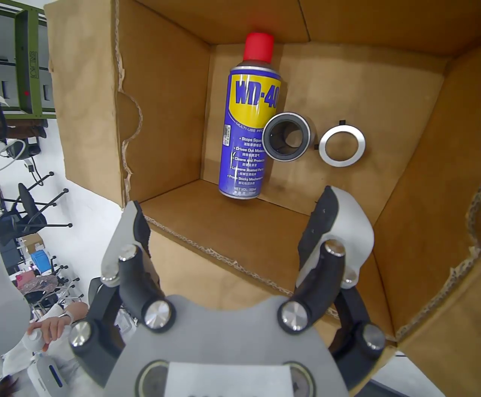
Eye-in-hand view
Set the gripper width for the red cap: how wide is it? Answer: Approximately 3.2 cm
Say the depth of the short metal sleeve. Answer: Approximately 23.6 cm
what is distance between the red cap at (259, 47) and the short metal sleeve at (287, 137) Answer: Approximately 10.8 cm
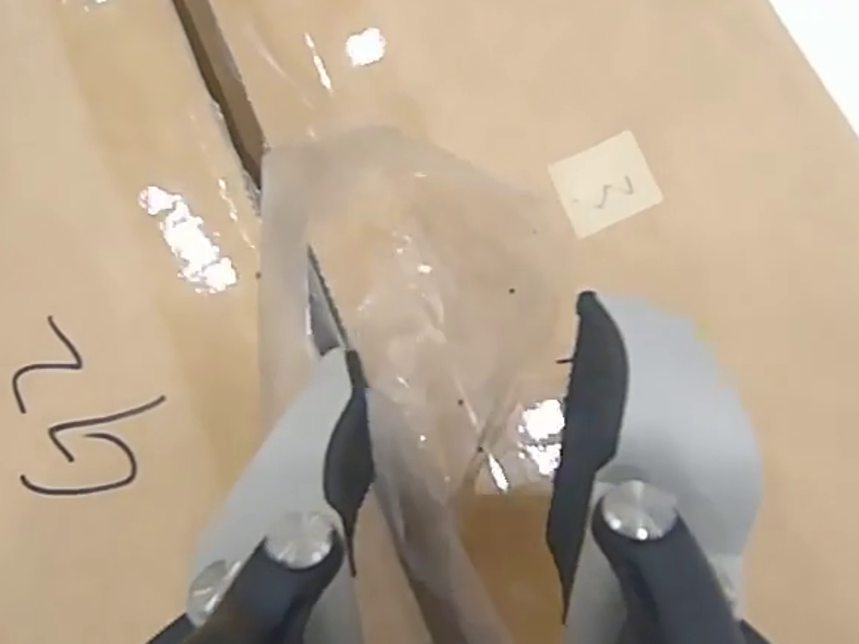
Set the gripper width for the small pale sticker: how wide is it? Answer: Approximately 2.1 cm
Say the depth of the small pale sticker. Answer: Approximately 15.3 cm
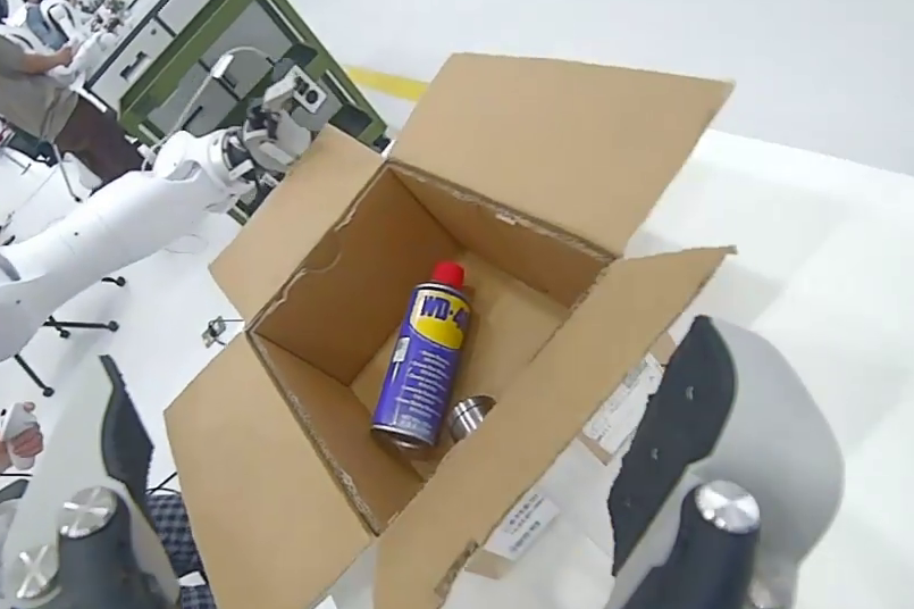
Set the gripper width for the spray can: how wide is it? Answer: Approximately 6.7 cm
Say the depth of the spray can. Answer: Approximately 52.8 cm
